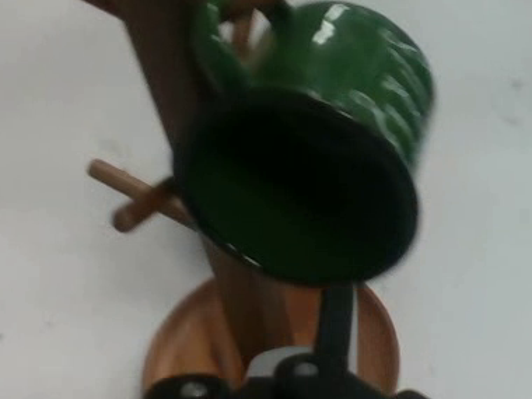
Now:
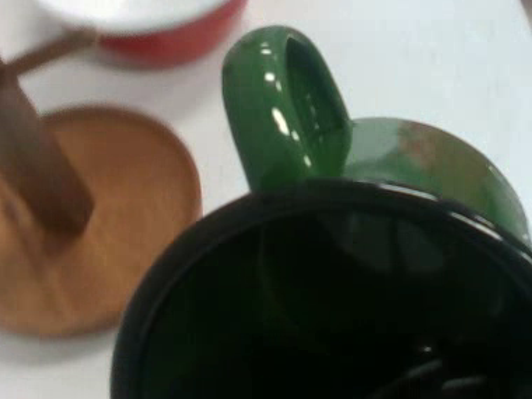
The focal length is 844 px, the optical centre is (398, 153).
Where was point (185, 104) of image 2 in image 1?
hidden
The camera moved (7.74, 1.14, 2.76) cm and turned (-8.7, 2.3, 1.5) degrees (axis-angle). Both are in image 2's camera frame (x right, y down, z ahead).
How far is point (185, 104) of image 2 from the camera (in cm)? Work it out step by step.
In image 1: hidden, so can't triangulate
Depth ≈ 54.8 cm
